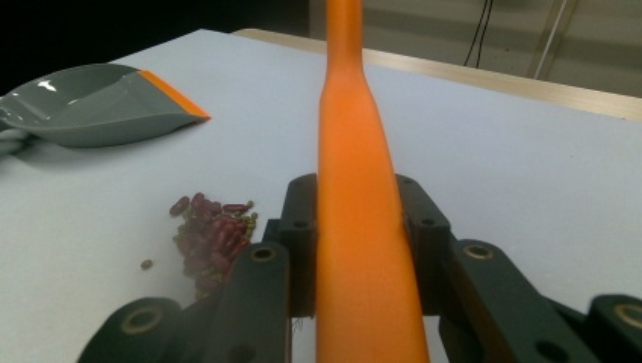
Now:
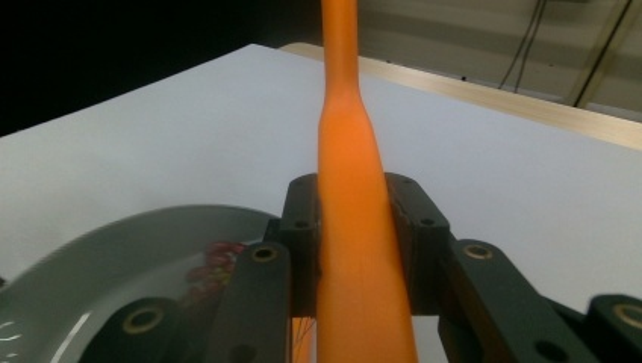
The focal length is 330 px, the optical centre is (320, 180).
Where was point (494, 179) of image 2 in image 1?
[382, 121]
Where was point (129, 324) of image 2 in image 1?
on the gripper
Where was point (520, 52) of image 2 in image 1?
[476, 38]
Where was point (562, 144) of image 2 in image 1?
[450, 93]
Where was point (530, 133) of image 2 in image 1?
[426, 87]
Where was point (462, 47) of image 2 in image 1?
[424, 37]
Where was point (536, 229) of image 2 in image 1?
[405, 154]
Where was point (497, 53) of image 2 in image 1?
[456, 41]
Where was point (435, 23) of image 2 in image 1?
[397, 15]
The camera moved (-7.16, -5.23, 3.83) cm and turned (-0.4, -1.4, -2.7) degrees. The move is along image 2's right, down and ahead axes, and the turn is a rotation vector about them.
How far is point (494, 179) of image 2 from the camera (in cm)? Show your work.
Same point in image 1: (382, 121)
Lens distortion: small
With the camera's turn undone = (382, 121) rotated by (0.4, 1.4, 2.7) degrees = (393, 122)
Shift in x = 393 - 494 = -101 px
Pixels from centre = 393 - 320 = 73 px
Depth = (focal length · move right - pixels from centre · move ahead) / shift = (330 · (-7.16) - 73 · 3.83) / (-101) = (-2362.8 - 279.59) / (-101) = -2642.39 / (-101) = 26.2 cm
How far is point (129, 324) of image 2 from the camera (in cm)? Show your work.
Same point in image 1: it moves with the camera, so can't triangulate
Depth by eye ≈ 5.6 cm
